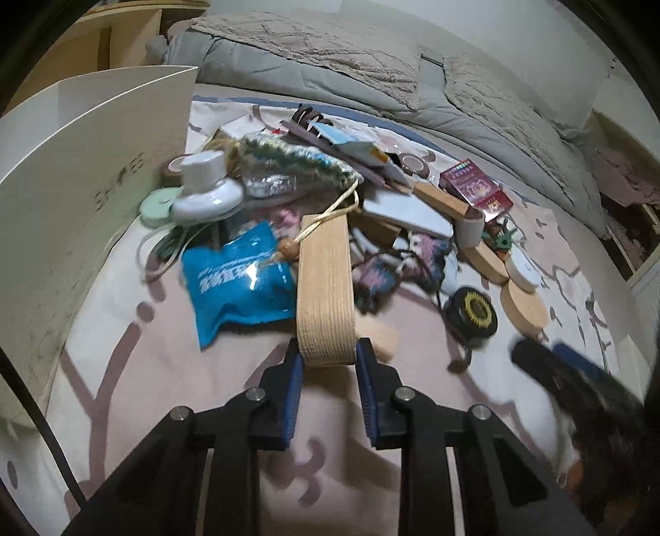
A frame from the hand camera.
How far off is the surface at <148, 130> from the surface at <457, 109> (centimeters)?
78.7 cm

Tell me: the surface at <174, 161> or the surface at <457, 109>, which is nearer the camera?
the surface at <174, 161>

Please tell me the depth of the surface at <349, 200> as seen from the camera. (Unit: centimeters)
15.0 cm

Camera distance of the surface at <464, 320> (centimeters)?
16.5 cm

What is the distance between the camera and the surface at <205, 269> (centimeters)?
13.6 cm

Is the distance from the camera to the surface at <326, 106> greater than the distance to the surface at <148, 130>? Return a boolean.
true

